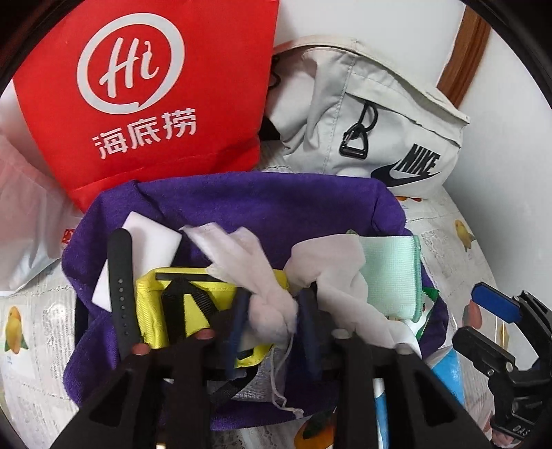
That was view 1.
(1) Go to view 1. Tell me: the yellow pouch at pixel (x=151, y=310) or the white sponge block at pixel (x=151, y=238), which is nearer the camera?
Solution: Going with the yellow pouch.
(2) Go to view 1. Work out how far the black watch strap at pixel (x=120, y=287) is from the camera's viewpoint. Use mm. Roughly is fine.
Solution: Close to 118 millimetres.
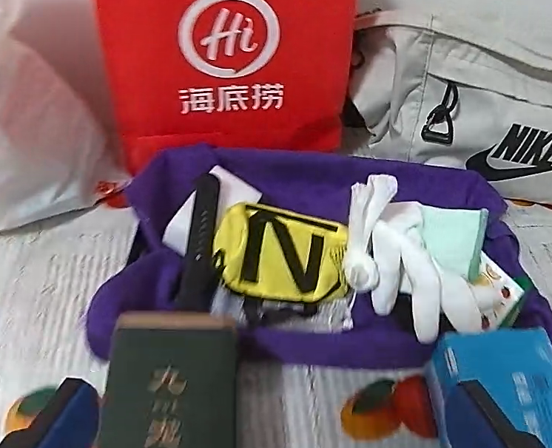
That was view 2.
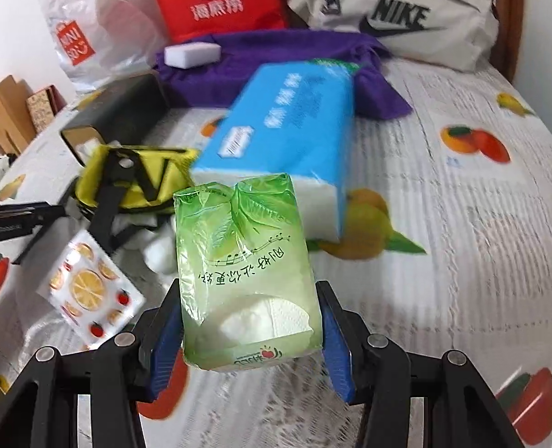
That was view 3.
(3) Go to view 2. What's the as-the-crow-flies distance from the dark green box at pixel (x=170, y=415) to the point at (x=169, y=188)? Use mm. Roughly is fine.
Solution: Close to 244 millimetres.
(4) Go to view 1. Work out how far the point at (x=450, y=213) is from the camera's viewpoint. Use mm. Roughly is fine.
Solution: Close to 306 millimetres.
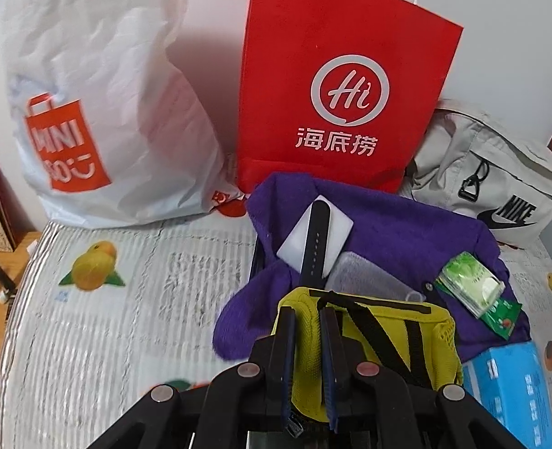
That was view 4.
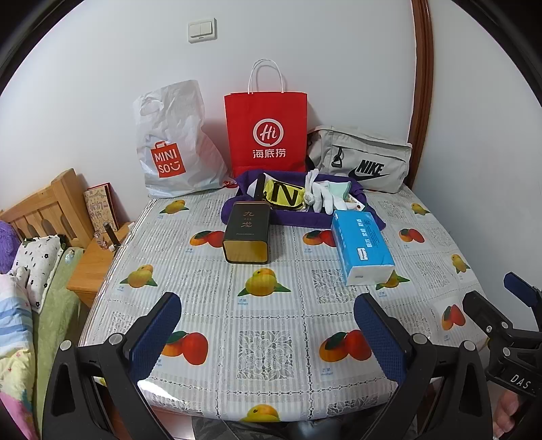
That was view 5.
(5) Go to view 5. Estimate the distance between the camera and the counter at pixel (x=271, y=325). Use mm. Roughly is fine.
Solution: It's about 298 millimetres away.
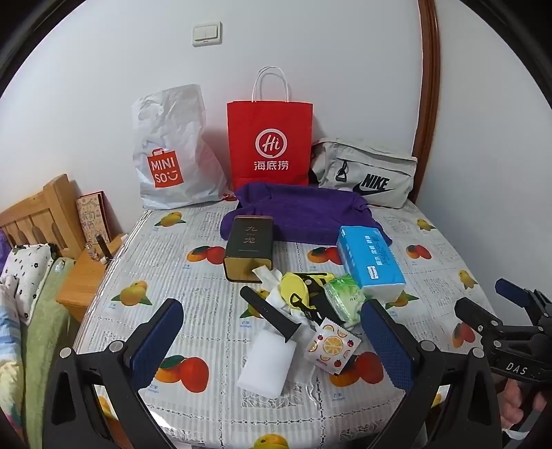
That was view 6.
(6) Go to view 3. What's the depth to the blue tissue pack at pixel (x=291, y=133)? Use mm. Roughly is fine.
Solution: Approximately 160 millimetres.
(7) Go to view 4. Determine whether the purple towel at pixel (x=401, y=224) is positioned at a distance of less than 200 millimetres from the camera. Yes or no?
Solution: no
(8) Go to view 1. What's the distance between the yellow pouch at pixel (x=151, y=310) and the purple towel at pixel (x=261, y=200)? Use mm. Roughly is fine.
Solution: About 151 millimetres, straight-line.
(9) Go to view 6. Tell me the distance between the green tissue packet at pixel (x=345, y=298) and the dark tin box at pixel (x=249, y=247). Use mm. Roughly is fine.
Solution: The distance is about 171 millimetres.
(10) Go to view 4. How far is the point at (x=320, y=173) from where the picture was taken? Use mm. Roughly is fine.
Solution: About 346 millimetres.
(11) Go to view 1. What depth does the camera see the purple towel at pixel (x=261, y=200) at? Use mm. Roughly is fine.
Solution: The depth is 216 millimetres.
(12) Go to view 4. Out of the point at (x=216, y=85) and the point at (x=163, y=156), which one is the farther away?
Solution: The point at (x=216, y=85) is the more distant one.
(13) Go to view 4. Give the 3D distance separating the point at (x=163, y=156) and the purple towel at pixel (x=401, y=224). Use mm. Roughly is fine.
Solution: Roughly 301 millimetres in a straight line.
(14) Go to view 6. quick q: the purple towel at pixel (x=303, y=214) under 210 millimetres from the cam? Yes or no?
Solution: no
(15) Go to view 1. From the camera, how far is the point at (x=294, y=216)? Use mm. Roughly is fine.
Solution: The camera is 222 millimetres from the point at (x=294, y=216).
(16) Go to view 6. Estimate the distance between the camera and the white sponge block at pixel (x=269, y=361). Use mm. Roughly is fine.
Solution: The camera is 225 millimetres from the white sponge block at pixel (x=269, y=361).
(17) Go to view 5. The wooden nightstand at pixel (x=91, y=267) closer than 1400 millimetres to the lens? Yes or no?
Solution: yes
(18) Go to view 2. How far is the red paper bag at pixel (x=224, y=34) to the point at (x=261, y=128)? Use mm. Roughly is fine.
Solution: Somewhere around 108 millimetres.
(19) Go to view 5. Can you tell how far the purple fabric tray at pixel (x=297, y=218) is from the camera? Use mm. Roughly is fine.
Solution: 460 millimetres.
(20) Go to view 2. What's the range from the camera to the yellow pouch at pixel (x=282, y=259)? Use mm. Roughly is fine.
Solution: Approximately 351 millimetres.
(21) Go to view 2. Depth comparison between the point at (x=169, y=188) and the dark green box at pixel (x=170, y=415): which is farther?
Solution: My answer is the point at (x=169, y=188).
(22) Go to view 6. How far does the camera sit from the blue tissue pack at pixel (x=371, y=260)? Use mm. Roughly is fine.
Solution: Maybe 334 millimetres.
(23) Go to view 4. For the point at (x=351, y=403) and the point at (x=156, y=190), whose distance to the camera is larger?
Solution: The point at (x=156, y=190) lies farther out.
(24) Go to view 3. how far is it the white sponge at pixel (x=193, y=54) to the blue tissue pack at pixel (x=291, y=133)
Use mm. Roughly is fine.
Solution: About 317 millimetres apart.
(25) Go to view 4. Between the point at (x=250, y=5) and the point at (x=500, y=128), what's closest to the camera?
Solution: It's the point at (x=250, y=5).
